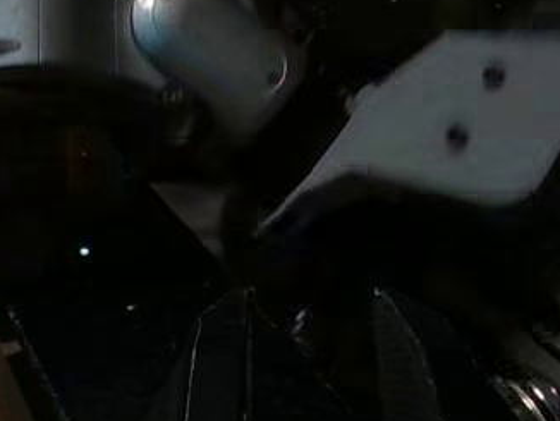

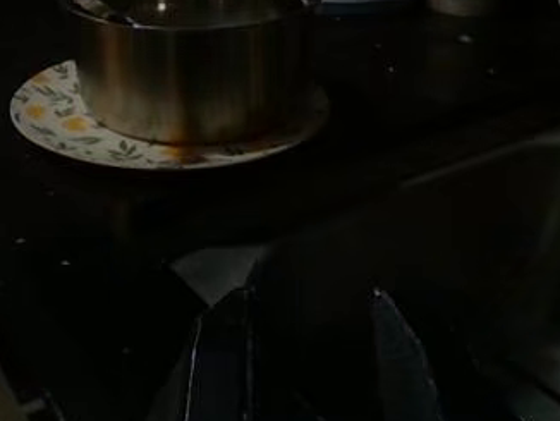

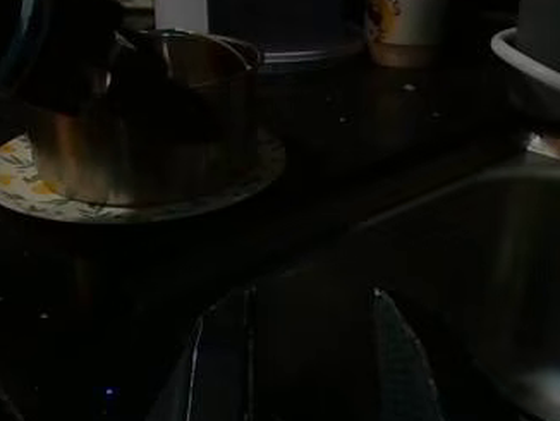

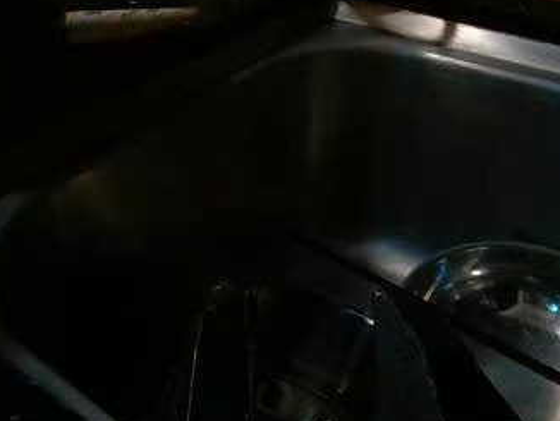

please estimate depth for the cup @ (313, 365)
Around 44.5 centimetres.
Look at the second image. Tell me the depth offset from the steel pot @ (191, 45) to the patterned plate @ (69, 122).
Around 5.7 centimetres.
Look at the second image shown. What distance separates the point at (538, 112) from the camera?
Around 52.4 centimetres.
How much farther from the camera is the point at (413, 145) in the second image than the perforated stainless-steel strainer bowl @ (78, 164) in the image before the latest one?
7.7 centimetres.
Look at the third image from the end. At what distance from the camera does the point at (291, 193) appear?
Around 39.7 centimetres.
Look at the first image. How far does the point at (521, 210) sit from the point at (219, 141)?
Around 10.4 centimetres.
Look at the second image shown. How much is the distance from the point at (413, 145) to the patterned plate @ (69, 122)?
Around 21.9 centimetres.
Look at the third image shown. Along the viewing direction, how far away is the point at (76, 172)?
Around 38.2 centimetres.
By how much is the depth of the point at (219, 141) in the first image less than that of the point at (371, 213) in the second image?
21.4 centimetres.
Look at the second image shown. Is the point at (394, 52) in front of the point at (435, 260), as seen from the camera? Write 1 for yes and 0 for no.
0
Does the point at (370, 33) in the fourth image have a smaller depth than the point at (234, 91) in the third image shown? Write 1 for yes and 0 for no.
0
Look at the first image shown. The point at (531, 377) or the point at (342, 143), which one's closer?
The point at (342, 143).
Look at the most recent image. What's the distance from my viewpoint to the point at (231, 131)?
Around 47.4 centimetres.
